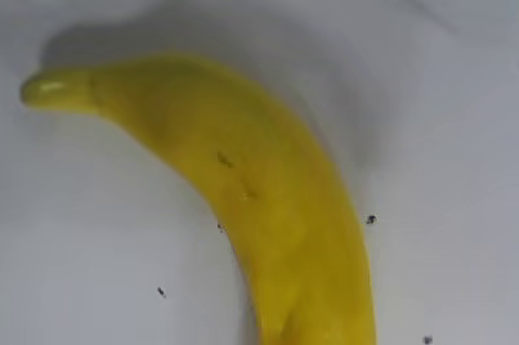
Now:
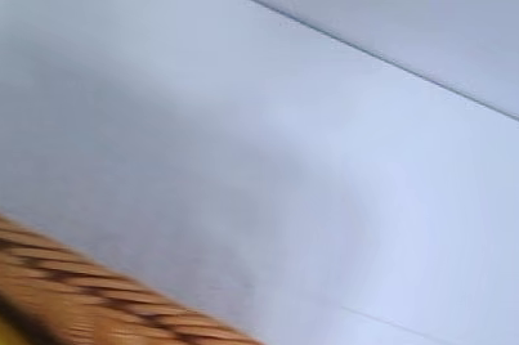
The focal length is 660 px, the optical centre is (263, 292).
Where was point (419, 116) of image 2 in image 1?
out of view
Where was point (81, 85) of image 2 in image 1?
out of view
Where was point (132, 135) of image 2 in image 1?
out of view
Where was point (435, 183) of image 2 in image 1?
out of view
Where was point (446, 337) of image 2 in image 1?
out of view
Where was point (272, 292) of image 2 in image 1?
out of view
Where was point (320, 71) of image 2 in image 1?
out of view
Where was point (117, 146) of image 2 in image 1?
out of view
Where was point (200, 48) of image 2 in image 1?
out of view
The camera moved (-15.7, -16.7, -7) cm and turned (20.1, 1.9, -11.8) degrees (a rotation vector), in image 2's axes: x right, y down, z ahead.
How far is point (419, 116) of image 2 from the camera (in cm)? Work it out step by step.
Same point in image 1: out of view, so can't triangulate
Depth by eye ≈ 32.6 cm
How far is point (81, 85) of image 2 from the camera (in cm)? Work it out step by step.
Same point in image 1: out of view, so can't triangulate
Depth by eye ≈ 31.7 cm
